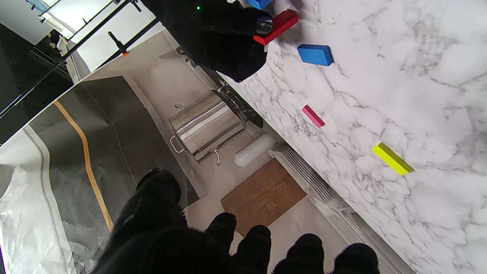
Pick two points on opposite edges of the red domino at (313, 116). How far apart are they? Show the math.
Actual span ~ 4.3 cm
Endpoints: (304, 106), (322, 126)
Apparent span = sqrt((322 - 304)**2 + (126 - 106)**2) = 27 px
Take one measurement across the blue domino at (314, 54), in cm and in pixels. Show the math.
Actual span ~ 1.9 cm
Endpoints: (314, 63), (316, 45)
Apparent span = sqrt((316 - 314)**2 + (63 - 45)**2) = 18 px
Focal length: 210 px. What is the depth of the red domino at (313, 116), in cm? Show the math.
Depth = focal length * actual span / apparent span = 210 * 4.3 / 27 = 33.4 cm
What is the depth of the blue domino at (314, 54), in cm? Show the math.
Depth = focal length * actual span / apparent span = 210 * 1.9 / 18 = 22.2 cm
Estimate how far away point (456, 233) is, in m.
0.245
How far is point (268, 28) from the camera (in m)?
0.195
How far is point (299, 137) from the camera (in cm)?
52.8
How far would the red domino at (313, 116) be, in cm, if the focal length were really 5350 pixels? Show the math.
Depth = focal length * actual span / apparent span = 5350 * 4.3 / 27 = 852.0 cm
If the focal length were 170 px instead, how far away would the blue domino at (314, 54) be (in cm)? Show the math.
Depth = focal length * actual span / apparent span = 170 * 1.9 / 18 = 17.9 cm
